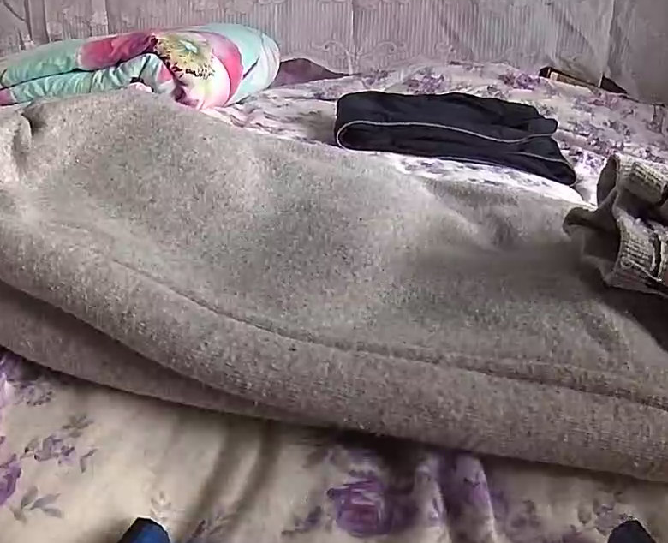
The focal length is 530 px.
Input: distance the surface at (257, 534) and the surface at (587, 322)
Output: 112 millimetres
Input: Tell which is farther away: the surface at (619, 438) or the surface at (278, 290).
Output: the surface at (278, 290)
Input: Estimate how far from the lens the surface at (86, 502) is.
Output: 105 millimetres
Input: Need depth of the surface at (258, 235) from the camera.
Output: 196 millimetres
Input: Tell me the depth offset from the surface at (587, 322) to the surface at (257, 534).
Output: -47 millimetres
